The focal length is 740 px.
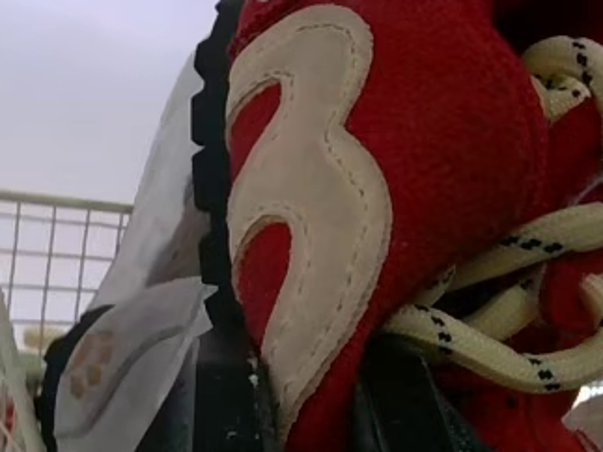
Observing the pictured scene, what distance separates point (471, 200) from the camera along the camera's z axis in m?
0.075

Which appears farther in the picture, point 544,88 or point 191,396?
point 544,88

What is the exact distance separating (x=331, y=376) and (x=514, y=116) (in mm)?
31

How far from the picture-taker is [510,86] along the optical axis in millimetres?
77

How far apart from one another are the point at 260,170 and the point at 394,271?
22 millimetres

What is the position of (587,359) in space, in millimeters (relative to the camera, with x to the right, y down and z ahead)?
(32, 15, 84)

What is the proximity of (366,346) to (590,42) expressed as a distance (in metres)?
0.048

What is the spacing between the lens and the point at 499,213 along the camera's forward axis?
0.077 meters

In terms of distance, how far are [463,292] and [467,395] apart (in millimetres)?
12

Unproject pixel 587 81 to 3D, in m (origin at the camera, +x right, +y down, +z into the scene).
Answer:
(0.034, -0.017, 0.093)

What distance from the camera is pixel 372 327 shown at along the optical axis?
7.3 centimetres

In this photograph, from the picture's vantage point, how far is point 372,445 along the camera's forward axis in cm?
6.4

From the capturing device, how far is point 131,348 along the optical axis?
0.148 m

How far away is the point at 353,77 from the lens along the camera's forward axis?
0.082m

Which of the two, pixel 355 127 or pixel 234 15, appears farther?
pixel 234 15

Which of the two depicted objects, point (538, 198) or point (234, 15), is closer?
point (538, 198)

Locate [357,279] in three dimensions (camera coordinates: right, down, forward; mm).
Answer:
(5, 5, 72)

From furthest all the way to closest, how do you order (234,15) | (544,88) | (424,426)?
(234,15) → (544,88) → (424,426)

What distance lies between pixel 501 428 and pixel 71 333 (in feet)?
0.365

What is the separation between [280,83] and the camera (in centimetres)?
9.1

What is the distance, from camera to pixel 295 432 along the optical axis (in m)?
0.069

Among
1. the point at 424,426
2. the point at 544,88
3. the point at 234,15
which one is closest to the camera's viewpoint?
the point at 424,426
